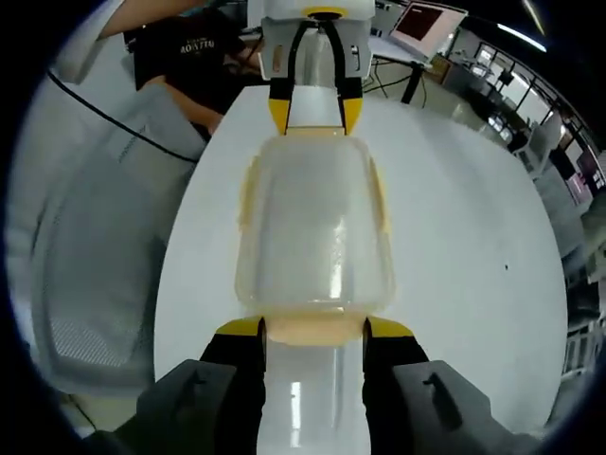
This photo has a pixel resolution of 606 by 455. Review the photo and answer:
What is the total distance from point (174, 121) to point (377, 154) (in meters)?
0.363

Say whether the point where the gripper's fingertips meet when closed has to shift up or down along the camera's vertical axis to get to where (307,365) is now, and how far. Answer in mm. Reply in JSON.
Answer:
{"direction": "down", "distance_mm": 89}

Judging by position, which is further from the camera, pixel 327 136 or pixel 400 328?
pixel 327 136

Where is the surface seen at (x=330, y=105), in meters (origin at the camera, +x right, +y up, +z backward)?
(0.047, 0.290, -0.398)

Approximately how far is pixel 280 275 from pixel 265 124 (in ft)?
1.020

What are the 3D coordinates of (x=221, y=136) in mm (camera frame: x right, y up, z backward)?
(-172, 182, -326)

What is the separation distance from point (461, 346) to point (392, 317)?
0.136 metres

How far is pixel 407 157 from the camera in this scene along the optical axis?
1.111 ft

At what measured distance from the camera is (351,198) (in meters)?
0.192

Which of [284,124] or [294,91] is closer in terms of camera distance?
[284,124]

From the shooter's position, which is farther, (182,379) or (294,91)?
(294,91)

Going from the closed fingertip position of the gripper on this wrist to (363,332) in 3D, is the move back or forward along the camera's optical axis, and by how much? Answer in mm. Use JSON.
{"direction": "back", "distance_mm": 26}

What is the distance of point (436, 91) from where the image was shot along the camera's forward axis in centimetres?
256.4

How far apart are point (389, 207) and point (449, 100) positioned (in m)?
4.132

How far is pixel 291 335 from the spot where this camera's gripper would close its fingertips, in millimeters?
30

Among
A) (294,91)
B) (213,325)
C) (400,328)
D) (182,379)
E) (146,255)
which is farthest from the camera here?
(294,91)

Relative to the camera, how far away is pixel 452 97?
2.671 meters

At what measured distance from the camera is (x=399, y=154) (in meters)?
0.338

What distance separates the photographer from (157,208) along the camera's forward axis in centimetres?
23.8

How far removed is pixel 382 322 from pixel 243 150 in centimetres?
32.2

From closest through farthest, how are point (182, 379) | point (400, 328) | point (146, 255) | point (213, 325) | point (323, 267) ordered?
point (182, 379)
point (400, 328)
point (323, 267)
point (213, 325)
point (146, 255)

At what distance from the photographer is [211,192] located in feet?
0.874

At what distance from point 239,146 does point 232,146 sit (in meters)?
0.013

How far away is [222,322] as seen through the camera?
19.2cm

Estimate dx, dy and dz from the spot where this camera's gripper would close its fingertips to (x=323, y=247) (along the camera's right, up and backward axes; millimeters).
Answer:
(0, 41, -46)

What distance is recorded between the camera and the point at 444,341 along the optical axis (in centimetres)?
19.5

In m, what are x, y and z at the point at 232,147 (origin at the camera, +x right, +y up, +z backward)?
(-0.138, 0.147, -0.312)
